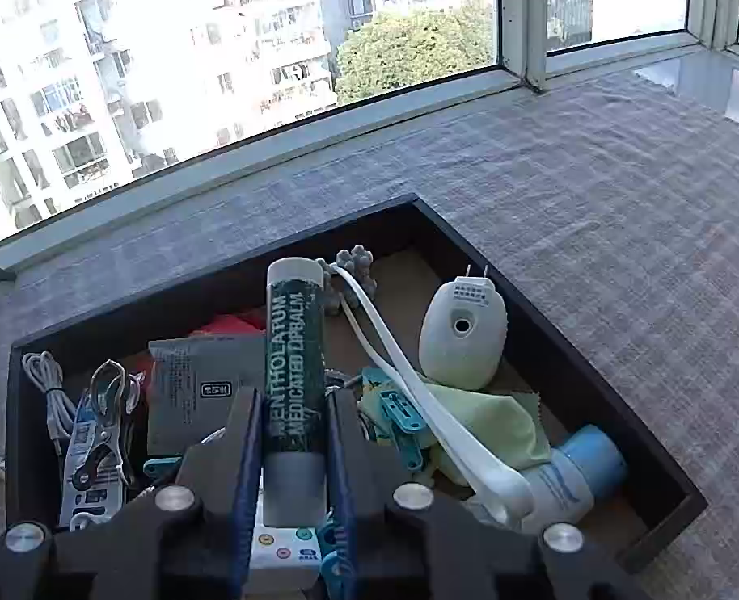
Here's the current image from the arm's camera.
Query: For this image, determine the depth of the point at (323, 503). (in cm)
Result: 10.1 cm
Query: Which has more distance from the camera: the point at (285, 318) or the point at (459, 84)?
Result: The point at (459, 84)
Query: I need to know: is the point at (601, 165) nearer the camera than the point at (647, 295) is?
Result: No
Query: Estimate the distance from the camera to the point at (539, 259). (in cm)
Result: 40.4 cm
